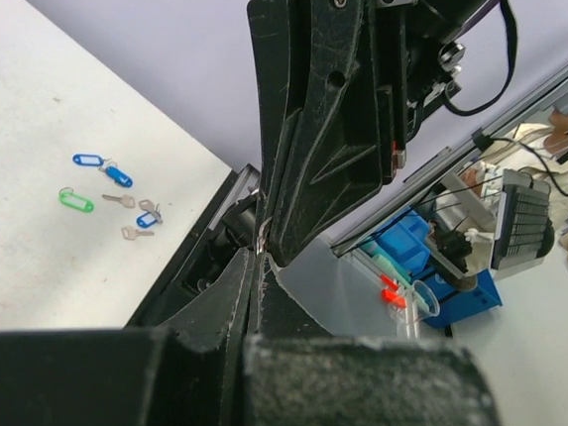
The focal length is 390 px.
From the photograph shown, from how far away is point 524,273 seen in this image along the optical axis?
2697 mm

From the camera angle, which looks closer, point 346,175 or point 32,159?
point 346,175

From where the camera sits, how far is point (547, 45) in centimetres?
67.1

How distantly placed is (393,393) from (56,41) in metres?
0.909

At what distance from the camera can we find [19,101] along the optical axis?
59.4 centimetres

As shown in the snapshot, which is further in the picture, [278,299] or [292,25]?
[292,25]

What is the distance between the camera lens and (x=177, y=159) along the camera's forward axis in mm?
766

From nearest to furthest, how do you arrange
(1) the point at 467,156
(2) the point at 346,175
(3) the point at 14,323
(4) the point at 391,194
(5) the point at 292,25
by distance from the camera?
1. (5) the point at 292,25
2. (2) the point at 346,175
3. (3) the point at 14,323
4. (1) the point at 467,156
5. (4) the point at 391,194

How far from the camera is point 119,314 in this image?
19.72 inches

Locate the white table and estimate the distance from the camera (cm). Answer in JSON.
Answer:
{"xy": [13, 120], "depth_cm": 56.6}

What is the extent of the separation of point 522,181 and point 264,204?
0.715 metres

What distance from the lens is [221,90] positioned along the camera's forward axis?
2.746 feet

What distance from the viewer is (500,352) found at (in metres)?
2.449

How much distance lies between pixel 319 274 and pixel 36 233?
0.553m

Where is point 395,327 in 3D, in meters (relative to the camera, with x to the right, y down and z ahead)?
(0.263, 0.271, 0.932)

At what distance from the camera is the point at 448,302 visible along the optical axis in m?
2.638

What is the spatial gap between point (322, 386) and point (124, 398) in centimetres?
1.6

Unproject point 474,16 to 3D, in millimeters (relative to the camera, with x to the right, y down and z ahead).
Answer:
(111, -114, 229)
